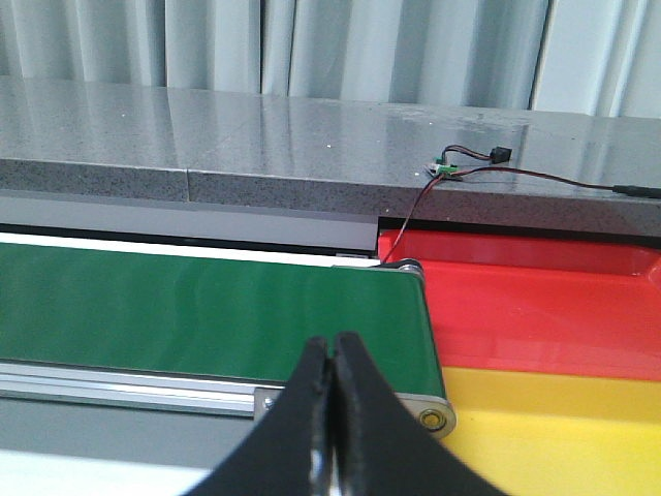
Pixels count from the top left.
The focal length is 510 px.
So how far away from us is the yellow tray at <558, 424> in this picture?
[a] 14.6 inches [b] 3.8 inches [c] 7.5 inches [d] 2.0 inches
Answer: [a] 14.6 inches
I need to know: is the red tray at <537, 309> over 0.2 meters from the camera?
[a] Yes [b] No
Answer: [a] Yes
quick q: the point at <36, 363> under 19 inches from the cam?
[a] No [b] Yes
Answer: [b] Yes
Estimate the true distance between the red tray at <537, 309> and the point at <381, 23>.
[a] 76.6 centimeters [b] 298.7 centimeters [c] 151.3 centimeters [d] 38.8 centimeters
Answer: [a] 76.6 centimeters
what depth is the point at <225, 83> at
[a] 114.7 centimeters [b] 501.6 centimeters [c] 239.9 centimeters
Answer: [a] 114.7 centimeters
